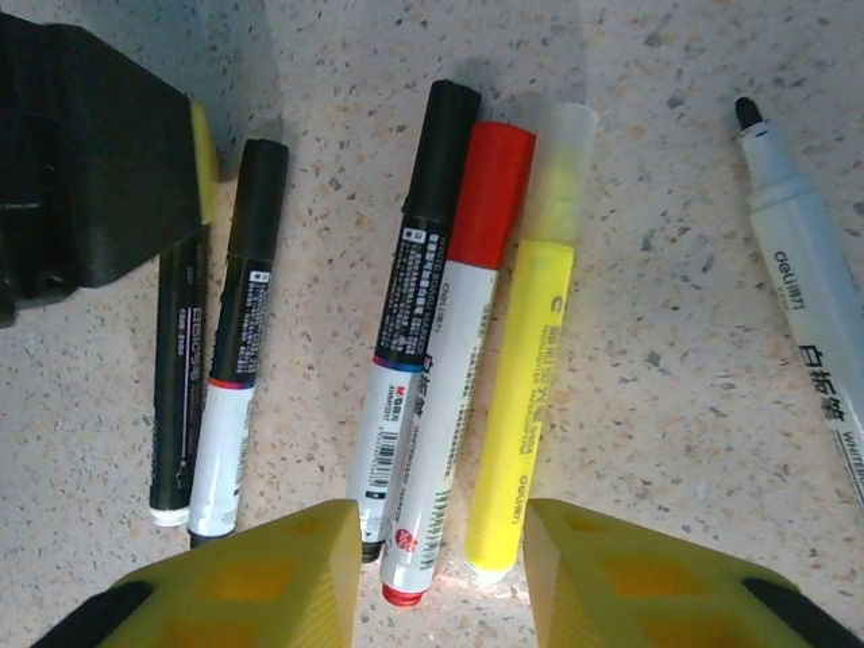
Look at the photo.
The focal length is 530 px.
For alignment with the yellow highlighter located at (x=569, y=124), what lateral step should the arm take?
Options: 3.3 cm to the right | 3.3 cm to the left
3.3 cm to the right
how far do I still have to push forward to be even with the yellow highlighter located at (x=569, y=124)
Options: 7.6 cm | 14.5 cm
7.6 cm
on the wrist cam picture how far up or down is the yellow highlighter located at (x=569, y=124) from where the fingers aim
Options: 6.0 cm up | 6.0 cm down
6.0 cm up
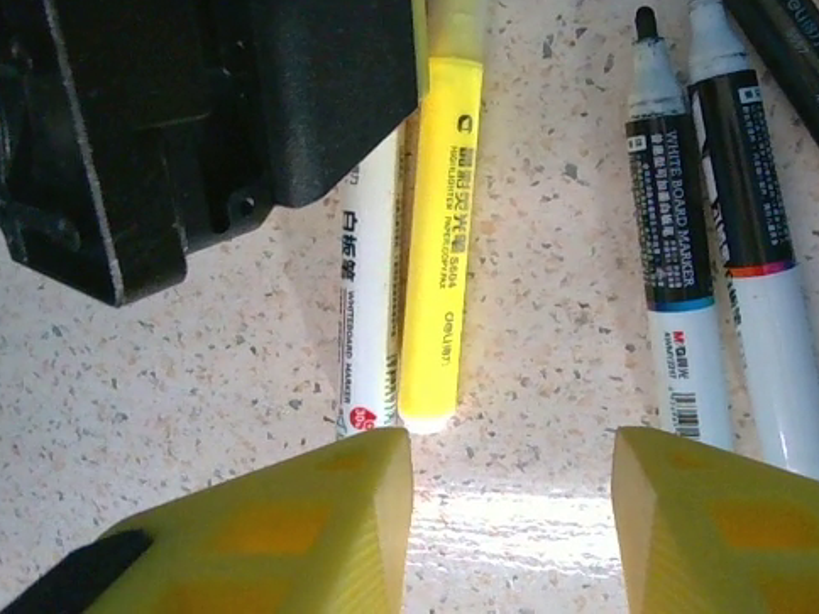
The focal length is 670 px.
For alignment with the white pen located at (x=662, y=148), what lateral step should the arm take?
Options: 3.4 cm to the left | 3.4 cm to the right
3.4 cm to the right
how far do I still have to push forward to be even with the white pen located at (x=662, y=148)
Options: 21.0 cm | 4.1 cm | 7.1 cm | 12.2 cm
7.1 cm
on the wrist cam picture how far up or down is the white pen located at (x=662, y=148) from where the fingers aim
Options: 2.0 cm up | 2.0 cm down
2.0 cm up
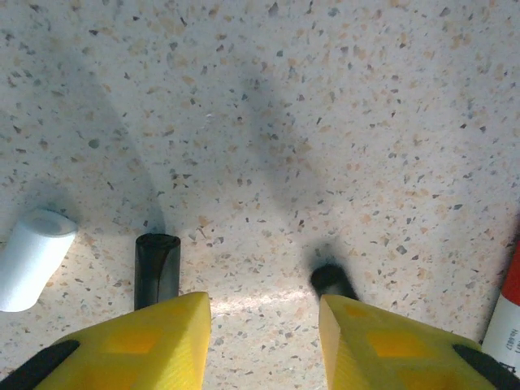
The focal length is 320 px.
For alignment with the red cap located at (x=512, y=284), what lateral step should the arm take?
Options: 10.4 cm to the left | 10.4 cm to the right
10.4 cm to the right
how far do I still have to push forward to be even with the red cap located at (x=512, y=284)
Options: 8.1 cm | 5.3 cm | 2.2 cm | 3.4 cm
3.4 cm
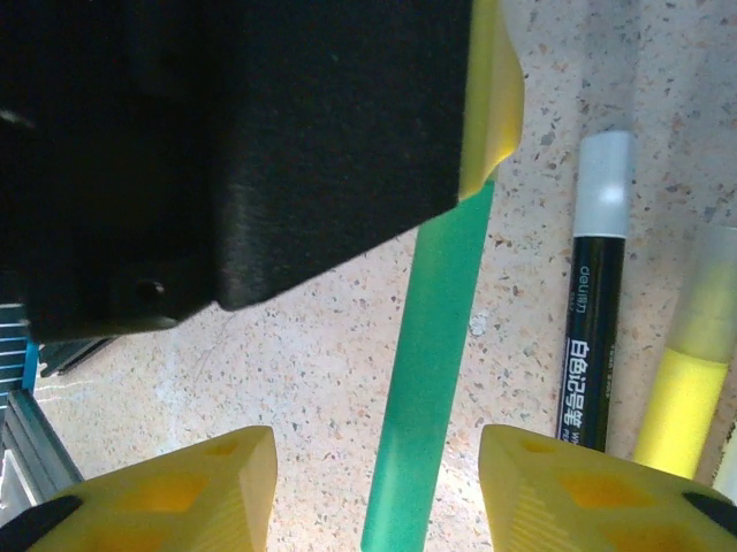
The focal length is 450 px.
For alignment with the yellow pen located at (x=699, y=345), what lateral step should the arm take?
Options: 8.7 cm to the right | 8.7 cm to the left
8.7 cm to the right
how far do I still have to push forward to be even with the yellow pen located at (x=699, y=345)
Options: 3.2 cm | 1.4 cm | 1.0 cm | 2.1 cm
3.2 cm
